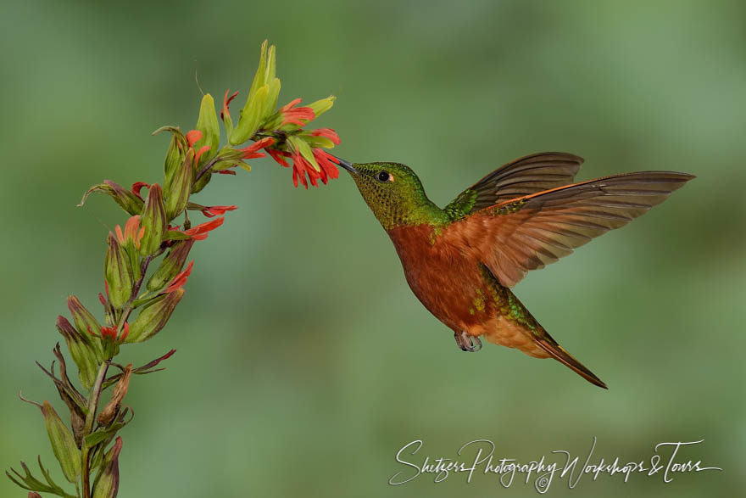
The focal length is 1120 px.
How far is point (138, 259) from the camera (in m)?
0.32
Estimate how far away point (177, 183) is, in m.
0.32
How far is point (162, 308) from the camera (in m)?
0.32
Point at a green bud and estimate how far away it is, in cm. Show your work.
Position in the image: (62, 444)
Opposite edges: (45, 401), (76, 481)
Apparent size = sqrt((76 - 45)^2 + (481 - 401)^2) = 86 px
Physical size ≈ 2.4 cm
Distance = focal length * physical size / apparent size = 1120 * 2.4 / 86 = 31.3 cm
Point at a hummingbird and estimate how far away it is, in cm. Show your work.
Position in the image: (502, 238)
Opposite edges: (398, 254), (693, 177)
Apparent size = sqrt((693 - 398)^2 + (254 - 177)^2) = 305 px
Physical size ≈ 10.5 cm
Distance = focal length * physical size / apparent size = 1120 * 10.5 / 305 = 38.6 cm
